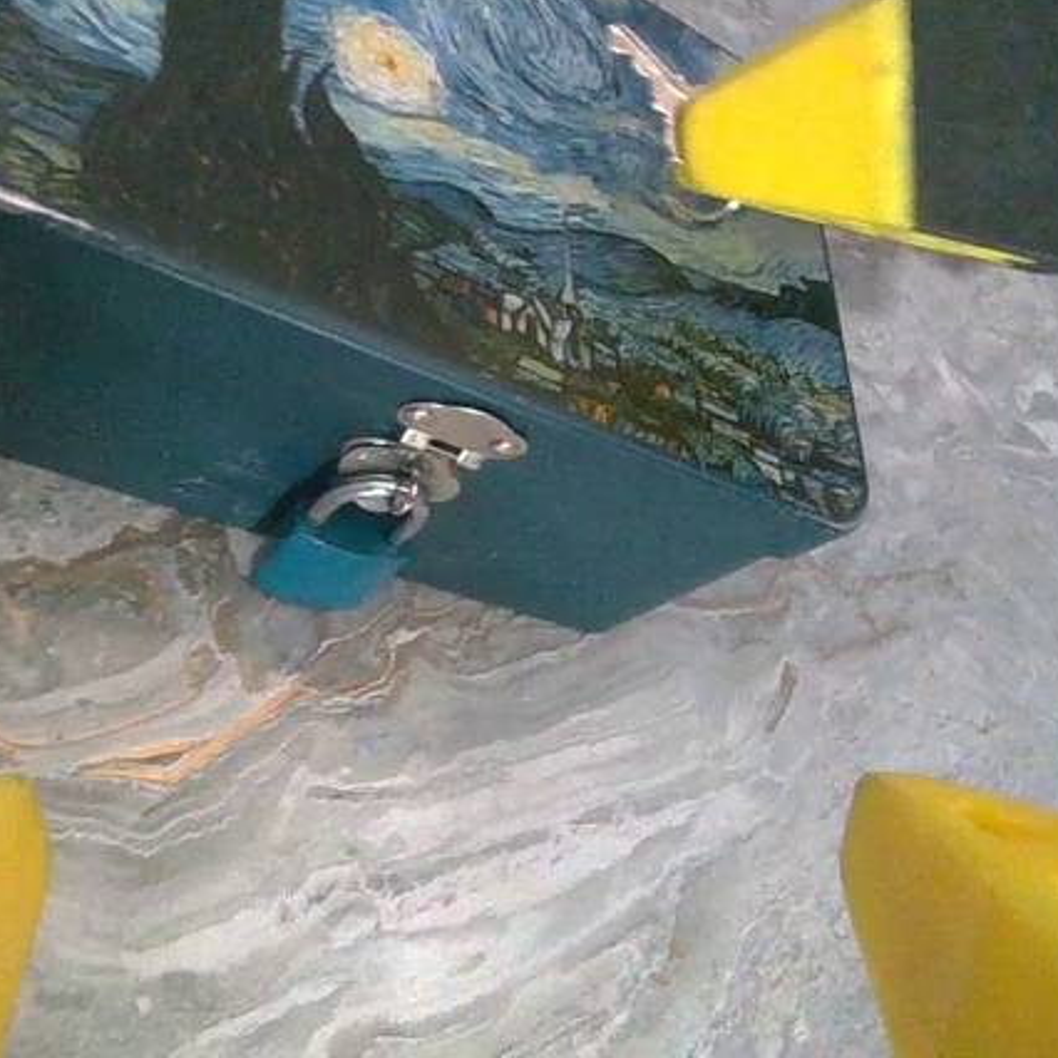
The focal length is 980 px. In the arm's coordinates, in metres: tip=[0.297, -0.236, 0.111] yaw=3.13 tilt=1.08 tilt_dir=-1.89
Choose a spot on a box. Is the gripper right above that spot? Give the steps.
Box: at (294, 157)
Spot straight below the gripper: (169, 926)
Offset right in the picture ≈ -0.018 m (as if seen from straight overhead; perspective puts the point's pixel right of the landing spot)
Offset up in the picture ≈ 0.099 m
Picture right, in the arm's axes = (cos(yaw), sin(yaw)) = (cos(3.13), sin(3.13)) = (-1.000, 0.012)
Picture up, in the arm's axes = (-sin(yaw), cos(yaw)) = (-0.012, -1.000)
Move = offset right × picture right + offset up × picture up = -0.018 × (-1.000, 0.012) + 0.099 × (-0.012, -1.000) = (0.017, -0.099) m
Goal = tip + move = (0.297, -0.236) + (0.017, -0.099) = (0.314, -0.335) m
Length of the move = √(0.017² + (-0.099)²) = 0.100 m
Lined up (within 0.02 m)? 0.100 ≥ 0.02, so no
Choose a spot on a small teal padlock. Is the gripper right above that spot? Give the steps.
Small teal padlock: at (343, 550)
Spot straight below the gripper: (169, 926)
Offset right in the picture ≈ 0.016 m
Offset up in the picture ≈ 0.062 m
Picture right, in the arm's axes = (cos(yaw), sin(yaw)) = (cos(3.13), sin(3.13)) = (-1.000, 0.012)
Picture up, in the arm's axes = (-sin(yaw), cos(yaw)) = (-0.012, -1.000)
Move = offset right × picture right + offset up × picture up = 0.016 × (-1.000, 0.012) + 0.062 × (-0.012, -1.000) = (-0.017, -0.062) m
Goal = tip + move = (0.297, -0.236) + (-0.017, -0.062) = (0.280, -0.298) m
Length of the move = √((-0.017)² + (-0.062)²) = 0.064 m
Lined up (within 0.02 m)? 0.064 ≥ 0.02, so no
